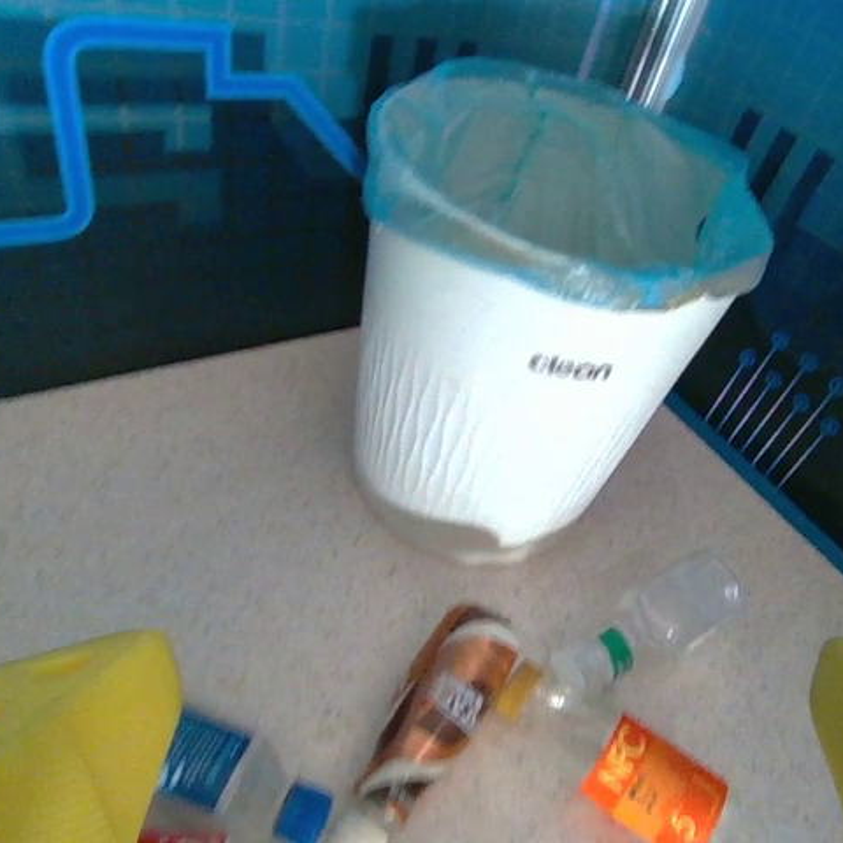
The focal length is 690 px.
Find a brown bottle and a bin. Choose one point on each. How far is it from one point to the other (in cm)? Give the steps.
Brown bottle: pixel (439, 703), depth ≈ 41.7 cm
Bin: pixel (501, 404), depth ≈ 42.4 cm
Difference in the image plane ≈ 18.7 cm
Depth difference = 42.4 − 41.7 = 0.7 cm
Distance = √(difference in the image plane² + depth difference²) = √(18.7² + 0.7²) = 18.7 cm
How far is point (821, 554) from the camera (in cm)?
67.7
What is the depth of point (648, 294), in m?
0.349
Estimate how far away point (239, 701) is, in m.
0.441
